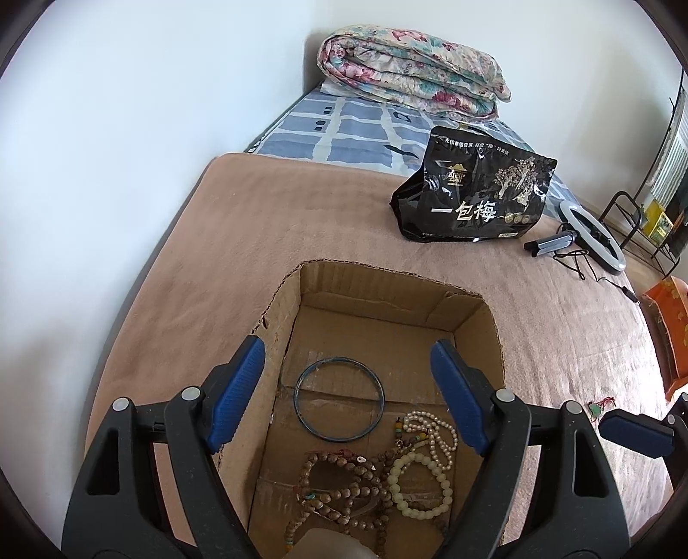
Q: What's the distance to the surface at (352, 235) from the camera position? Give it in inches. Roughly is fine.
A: 13 inches from the camera.
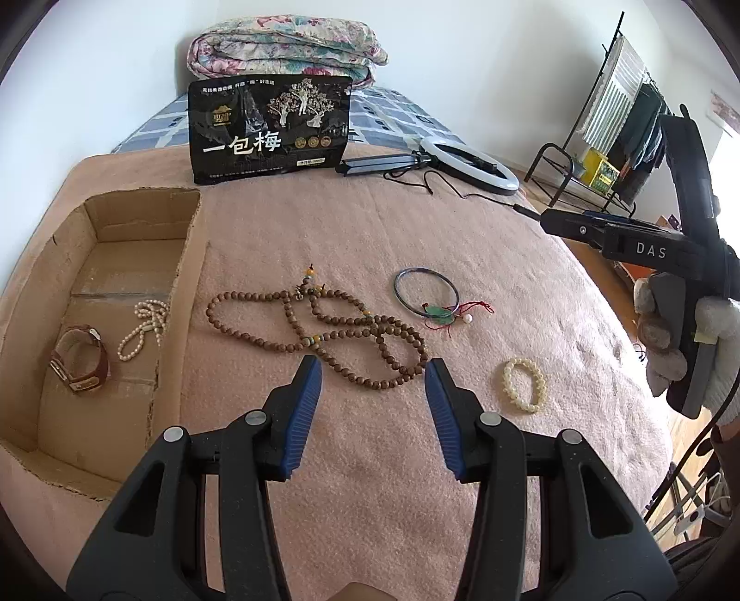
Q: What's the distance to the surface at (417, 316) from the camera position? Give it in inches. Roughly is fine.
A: 11 inches from the camera.
